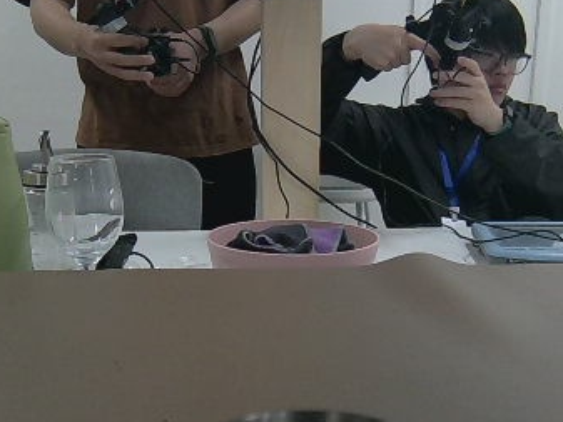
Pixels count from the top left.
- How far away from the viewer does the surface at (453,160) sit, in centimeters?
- About 151.9 cm.
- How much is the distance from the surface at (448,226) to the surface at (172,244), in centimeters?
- About 51.0 cm.
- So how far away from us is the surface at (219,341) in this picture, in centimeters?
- About 51.4 cm.
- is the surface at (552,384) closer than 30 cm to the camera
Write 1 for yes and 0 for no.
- 0
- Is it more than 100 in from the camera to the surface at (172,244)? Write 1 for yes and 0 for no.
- 0
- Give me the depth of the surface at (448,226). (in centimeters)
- About 142.9 cm.
